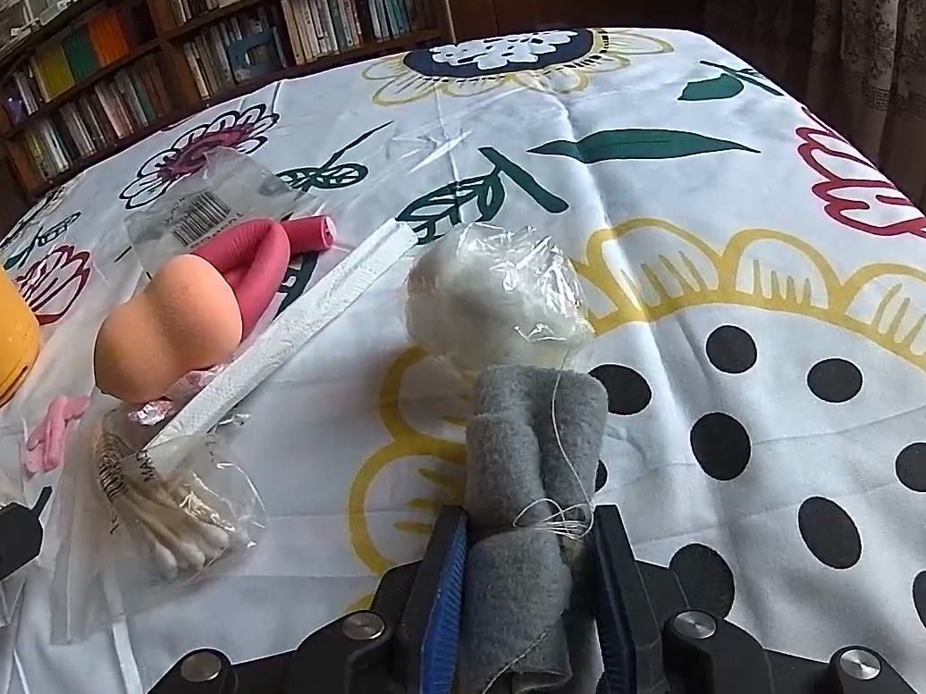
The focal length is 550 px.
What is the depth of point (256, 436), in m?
0.160
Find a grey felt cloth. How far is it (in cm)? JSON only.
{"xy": [527, 686], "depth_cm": 9.1}
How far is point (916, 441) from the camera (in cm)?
13.1
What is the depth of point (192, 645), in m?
0.115
